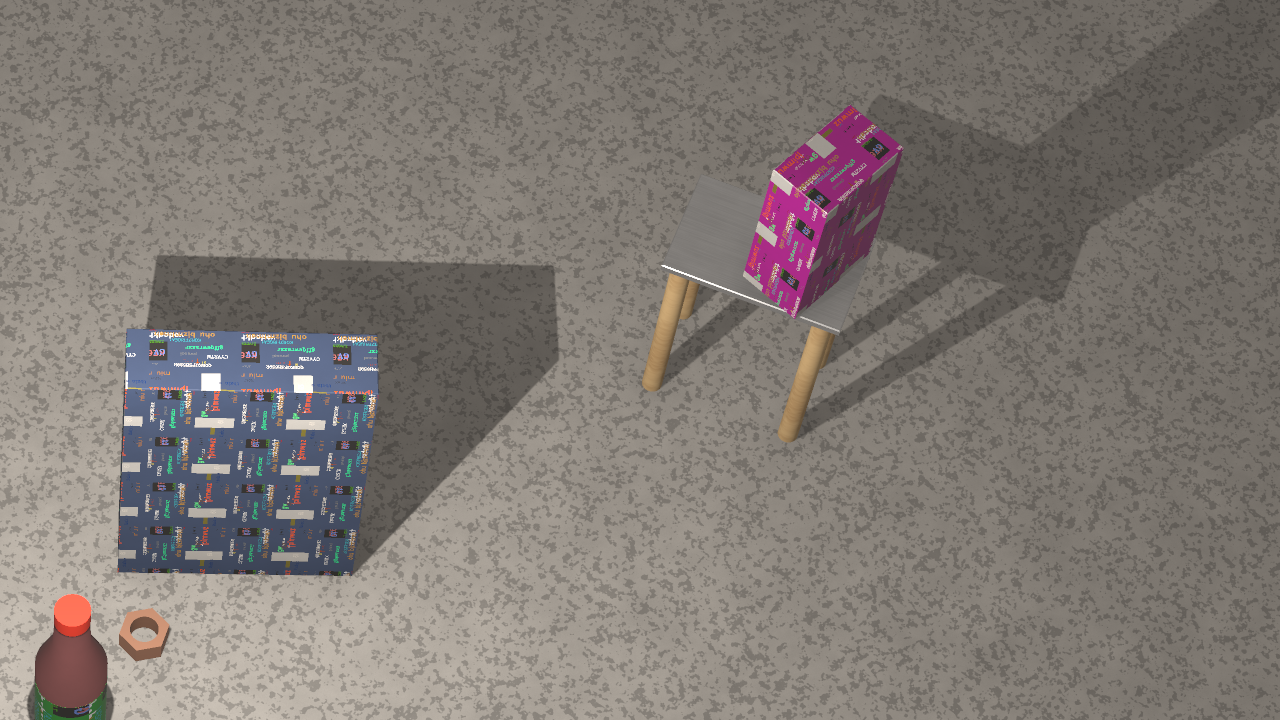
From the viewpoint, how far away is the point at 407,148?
3708 millimetres

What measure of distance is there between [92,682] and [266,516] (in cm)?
23.8

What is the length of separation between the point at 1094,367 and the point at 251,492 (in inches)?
33.66

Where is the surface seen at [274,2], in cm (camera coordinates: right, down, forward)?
(-35.7, -35.0, 377.9)

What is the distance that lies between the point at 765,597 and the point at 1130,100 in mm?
703

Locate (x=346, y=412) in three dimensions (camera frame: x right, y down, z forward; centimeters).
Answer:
(-24.4, 4.4, 321.3)

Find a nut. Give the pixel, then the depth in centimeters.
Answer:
(144, 621), 338.9 centimeters

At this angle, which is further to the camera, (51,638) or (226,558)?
(226,558)

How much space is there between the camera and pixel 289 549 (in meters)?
3.405

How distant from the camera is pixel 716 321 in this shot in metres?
3.651

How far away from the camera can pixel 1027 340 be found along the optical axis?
368.7 centimetres

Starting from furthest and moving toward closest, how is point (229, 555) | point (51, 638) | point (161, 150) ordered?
point (161, 150) → point (229, 555) → point (51, 638)

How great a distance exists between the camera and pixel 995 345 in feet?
12.070

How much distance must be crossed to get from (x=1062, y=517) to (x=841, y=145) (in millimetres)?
479

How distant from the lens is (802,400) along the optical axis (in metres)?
3.527

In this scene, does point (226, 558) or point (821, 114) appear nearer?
point (226, 558)

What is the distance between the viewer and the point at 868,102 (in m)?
3.812

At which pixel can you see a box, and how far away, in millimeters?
[244,451], 3257 millimeters

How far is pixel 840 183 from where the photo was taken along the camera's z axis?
3296 mm
